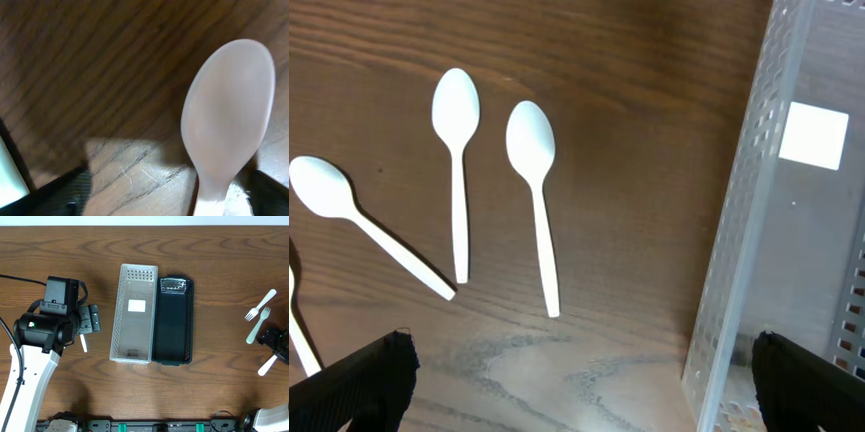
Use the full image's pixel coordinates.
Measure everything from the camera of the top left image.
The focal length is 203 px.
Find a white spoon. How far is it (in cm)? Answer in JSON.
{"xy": [229, 118], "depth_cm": 7.8}
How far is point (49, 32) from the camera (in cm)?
7.3
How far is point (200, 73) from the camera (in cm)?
7.6
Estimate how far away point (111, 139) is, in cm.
8.8
